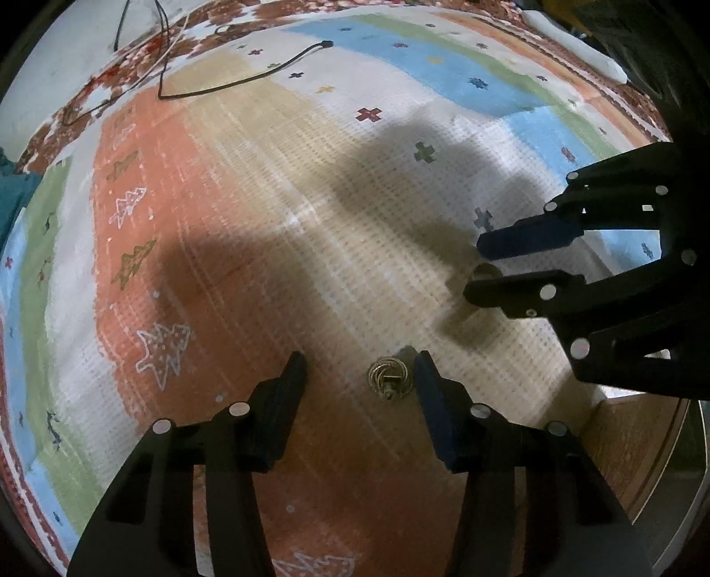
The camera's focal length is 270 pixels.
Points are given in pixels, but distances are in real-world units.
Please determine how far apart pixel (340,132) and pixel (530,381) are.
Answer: My estimate is 19.1 cm.
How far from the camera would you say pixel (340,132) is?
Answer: Pixel (340,132) sits about 16.4 cm away.
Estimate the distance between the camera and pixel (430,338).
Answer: It's 12.1 cm away.
